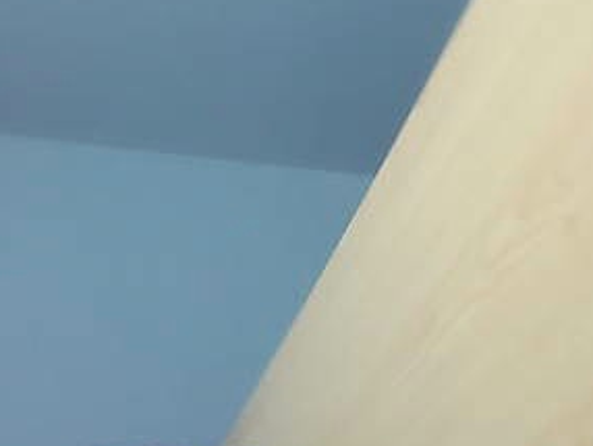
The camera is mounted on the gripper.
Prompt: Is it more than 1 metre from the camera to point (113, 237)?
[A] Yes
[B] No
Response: A

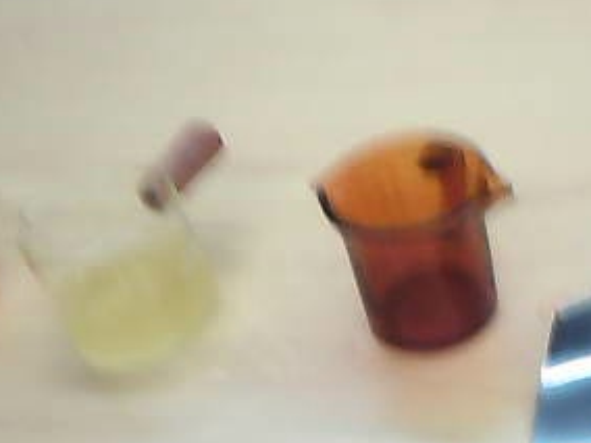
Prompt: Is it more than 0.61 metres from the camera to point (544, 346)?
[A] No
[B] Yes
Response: A

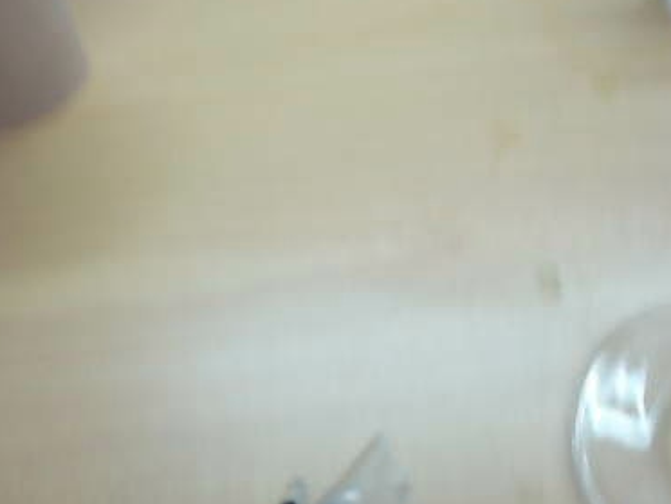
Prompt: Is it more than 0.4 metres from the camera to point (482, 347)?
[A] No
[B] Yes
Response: A

